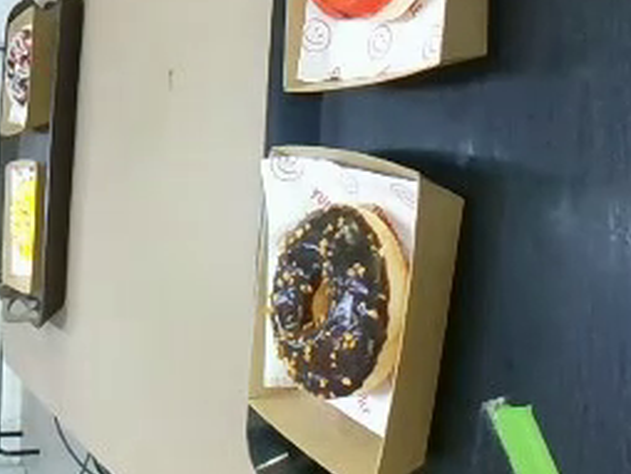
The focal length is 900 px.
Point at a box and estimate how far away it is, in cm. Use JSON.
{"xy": [361, 457], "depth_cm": 39.5}
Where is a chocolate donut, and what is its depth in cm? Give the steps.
Pixel: (339, 286)
Endpoints: (324, 395), (347, 208)
Size in the image = √((347 − 324)² + (395 − 208)²) = 188 px
True size ≈ 9.0 cm
Distance from the camera = focal length × true size ÷ size in the image = 900 × 9.0 ÷ 188 = 43.1 cm
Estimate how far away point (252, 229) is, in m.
0.577
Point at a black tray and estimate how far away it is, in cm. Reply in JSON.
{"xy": [575, 137], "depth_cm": 33.0}
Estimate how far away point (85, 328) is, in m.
0.880
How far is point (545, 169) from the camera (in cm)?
34.4
